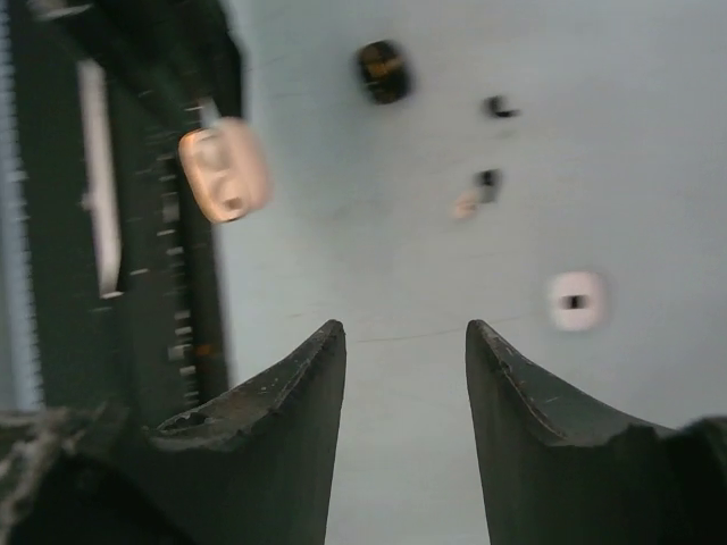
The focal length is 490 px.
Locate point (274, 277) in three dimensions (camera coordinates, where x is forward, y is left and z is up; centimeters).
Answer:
(43.0, 7.6, -0.4)

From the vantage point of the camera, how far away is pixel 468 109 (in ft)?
1.46

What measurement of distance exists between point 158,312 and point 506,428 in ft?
1.28

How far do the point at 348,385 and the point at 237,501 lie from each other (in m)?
0.38

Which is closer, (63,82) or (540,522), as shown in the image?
(540,522)

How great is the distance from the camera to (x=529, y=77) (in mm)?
448

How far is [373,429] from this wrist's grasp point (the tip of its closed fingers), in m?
0.30

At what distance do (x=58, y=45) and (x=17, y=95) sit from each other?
0.05m

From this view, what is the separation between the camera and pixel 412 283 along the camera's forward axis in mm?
434

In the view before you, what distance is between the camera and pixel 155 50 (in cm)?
25.7

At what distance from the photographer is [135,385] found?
418mm

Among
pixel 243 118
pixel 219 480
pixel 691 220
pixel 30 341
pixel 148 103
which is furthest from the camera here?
pixel 691 220

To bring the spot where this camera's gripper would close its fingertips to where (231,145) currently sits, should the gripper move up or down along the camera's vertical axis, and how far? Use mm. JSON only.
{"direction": "up", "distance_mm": 85}

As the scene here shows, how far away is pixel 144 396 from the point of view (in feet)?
1.37

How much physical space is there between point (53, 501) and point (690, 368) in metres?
0.53

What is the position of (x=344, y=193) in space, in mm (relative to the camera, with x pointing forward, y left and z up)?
(436, 15, 70)

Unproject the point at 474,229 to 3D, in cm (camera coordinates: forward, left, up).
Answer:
(43.9, -10.1, 3.9)

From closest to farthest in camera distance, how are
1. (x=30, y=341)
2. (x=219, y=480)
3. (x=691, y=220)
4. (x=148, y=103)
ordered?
1. (x=219, y=480)
2. (x=148, y=103)
3. (x=30, y=341)
4. (x=691, y=220)

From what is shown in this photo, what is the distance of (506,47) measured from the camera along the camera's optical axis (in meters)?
0.45

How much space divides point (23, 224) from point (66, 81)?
124 millimetres

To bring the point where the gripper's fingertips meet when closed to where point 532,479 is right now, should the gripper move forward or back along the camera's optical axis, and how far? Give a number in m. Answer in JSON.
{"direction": "back", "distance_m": 0.082}

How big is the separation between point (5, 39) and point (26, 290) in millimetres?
209

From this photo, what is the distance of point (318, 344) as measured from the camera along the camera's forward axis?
0.13 meters

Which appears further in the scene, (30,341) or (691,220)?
(691,220)

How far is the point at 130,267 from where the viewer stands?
0.42 metres

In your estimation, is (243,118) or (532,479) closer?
(532,479)

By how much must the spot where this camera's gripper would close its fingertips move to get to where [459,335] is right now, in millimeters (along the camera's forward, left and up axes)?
(285, -74, -38)
